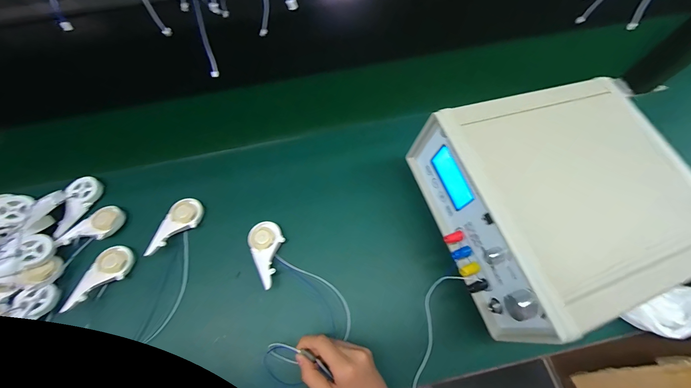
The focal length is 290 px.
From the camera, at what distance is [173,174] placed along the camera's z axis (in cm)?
48.3

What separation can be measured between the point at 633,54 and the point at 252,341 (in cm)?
76.3

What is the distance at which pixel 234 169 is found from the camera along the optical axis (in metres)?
0.492

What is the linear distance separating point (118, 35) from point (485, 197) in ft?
3.691

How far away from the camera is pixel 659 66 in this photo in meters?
0.483

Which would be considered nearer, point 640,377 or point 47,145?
point 640,377

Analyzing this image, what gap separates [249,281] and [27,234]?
30.3cm

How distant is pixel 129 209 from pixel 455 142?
47.3cm

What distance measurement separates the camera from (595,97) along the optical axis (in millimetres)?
379

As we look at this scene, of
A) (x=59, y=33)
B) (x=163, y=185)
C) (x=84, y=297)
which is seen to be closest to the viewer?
(x=84, y=297)

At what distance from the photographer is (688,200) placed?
1.081ft

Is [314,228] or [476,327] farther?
[314,228]

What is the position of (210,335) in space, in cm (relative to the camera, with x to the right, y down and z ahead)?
(-18.0, 18.9, 39.3)

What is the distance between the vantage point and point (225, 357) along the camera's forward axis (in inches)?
14.98

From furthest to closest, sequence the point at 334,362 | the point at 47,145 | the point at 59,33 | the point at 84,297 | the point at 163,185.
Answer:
the point at 59,33, the point at 47,145, the point at 163,185, the point at 84,297, the point at 334,362

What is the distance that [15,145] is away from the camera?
1.772 feet

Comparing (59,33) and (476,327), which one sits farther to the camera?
(59,33)

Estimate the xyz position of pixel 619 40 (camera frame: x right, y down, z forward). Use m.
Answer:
(0.476, -0.266, 0.511)

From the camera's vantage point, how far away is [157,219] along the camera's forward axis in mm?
438

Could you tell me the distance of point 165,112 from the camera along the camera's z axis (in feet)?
2.279

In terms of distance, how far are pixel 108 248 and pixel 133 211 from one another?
6.1 cm

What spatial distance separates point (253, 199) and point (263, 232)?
0.084m

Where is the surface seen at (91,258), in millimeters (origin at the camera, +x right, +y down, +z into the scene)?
(-357, 91, 414)
